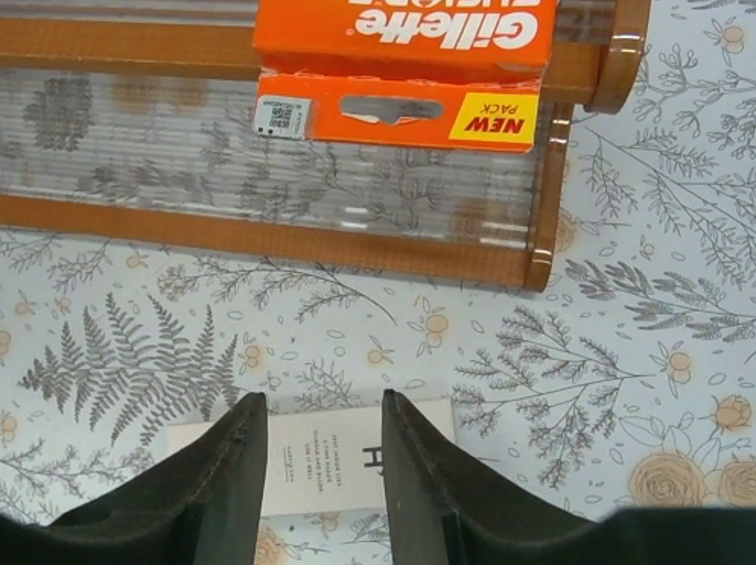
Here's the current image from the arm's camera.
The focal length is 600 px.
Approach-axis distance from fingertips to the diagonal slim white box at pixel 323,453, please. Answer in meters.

around 0.079 meters

